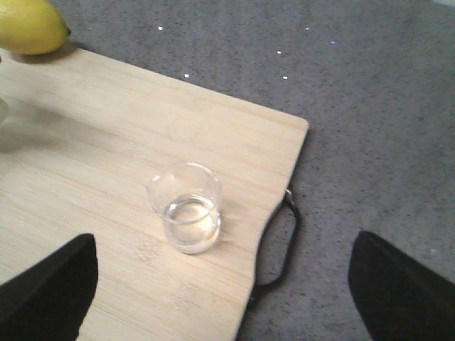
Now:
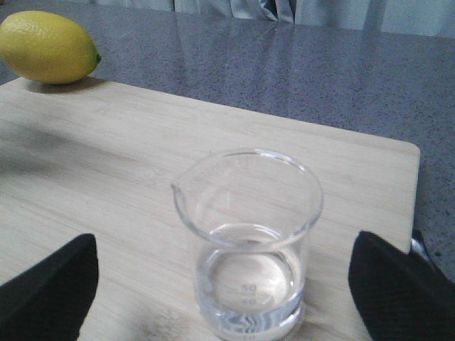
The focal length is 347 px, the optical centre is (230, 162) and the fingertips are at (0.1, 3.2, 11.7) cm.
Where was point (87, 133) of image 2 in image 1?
[75, 109]
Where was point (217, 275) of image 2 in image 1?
[175, 219]
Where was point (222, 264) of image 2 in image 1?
[177, 212]
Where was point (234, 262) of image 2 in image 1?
[183, 211]
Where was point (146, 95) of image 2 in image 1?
[113, 67]
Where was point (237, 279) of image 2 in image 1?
[185, 221]
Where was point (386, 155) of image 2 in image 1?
[285, 130]
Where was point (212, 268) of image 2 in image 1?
[172, 215]
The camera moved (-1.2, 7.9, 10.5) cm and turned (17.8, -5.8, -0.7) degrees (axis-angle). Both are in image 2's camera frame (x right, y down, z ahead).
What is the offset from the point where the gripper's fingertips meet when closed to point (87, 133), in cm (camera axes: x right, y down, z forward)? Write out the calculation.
In image 1: (75, 109)
Lens distortion: small
Without the rotation = (75, 109) rotated by (-17.8, 5.8, 0.7) degrees = (116, 216)
Disparity in y = 216 - 133 = 83 px
Pixels from centre = 216 - 162 = 54 px
Depth = (focal length * move down - pixels from centre * move ahead) / disparity = (347 * 7.9 - 54 * 10.5) / 83 = (2741.3 - 567) / 83 = 2174.3 / 83 = 26.2 cm
Right of the camera = (x - centre x) * depth / focal length = (87 - 230) * 26.2 / 347 = -10.8 cm
Down from the camera = (y - centre y) * depth / focal length = (133 - 162) * 26.2 / 347 = -2.2 cm
Offset = (right, down, depth) - fingertips = (-10.8, -2.2, 26.2) - (0.1, 3.2, 11.7) = (-10.9, -5.4, 14.5) cm
Between the fingers? no
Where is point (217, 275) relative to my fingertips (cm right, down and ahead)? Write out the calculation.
In image 1: (175, 219)
Lens distortion: small
Without the rotation = (175, 219) rotated by (-17.8, 5.8, 0.7) degrees = (205, 338)
Disparity in y = 338 - 275 = 63 px
Pixels from centre = 338 - 162 = 176 px
Depth = (focal length * move down - pixels from centre * move ahead) / disparity = (347 * 7.9 - 176 * 10.5) / 63 = (2741.3 - 1848) / 63 = 893.3 / 63 = 14.2 cm
Right of the camera = (x - centre x) * depth / focal length = (217 - 230) * 14.2 / 347 = -0.5 cm
Down from the camera = (y - centre y) * depth / focal length = (275 - 162) * 14.2 / 347 = 4.6 cm
Offset = (right, down, depth) - fingertips = (-0.5, 4.6, 14.2) - (0.1, 3.2, 11.7) = (-0.6, 1.4, 2.5) cm
Between the fingers? no
